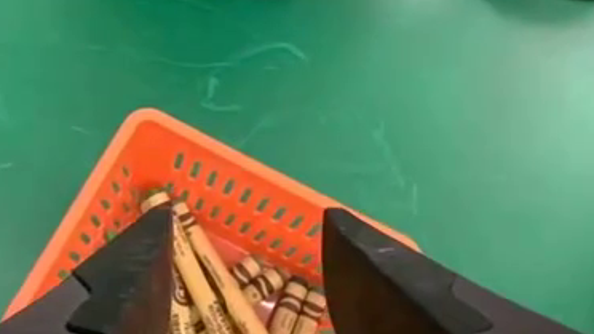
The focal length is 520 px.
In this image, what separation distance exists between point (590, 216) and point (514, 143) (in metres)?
0.049

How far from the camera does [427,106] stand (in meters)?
0.277

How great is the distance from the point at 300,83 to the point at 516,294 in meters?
0.138

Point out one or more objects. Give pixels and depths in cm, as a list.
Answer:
- orange basket [229, 190]: 19.3 cm

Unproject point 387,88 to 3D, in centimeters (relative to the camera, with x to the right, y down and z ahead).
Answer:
(4.4, -4.0, 27.4)

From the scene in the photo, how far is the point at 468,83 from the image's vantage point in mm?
288

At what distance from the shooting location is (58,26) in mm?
235

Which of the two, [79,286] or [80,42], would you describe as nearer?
[79,286]

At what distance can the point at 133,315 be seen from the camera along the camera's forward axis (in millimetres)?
65

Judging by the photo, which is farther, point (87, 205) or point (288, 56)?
point (288, 56)

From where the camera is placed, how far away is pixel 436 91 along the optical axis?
281 mm

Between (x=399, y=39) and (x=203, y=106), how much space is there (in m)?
0.114

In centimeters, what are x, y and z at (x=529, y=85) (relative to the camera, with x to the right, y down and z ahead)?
(12.1, -4.4, 29.8)

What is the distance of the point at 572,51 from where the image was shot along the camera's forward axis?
31.4 cm

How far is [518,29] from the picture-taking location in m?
0.309

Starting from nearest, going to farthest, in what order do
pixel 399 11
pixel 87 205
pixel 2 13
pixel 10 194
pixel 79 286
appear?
pixel 79 286
pixel 87 205
pixel 10 194
pixel 2 13
pixel 399 11

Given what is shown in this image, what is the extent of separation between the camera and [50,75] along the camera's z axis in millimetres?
227

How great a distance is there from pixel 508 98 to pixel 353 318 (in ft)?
0.757
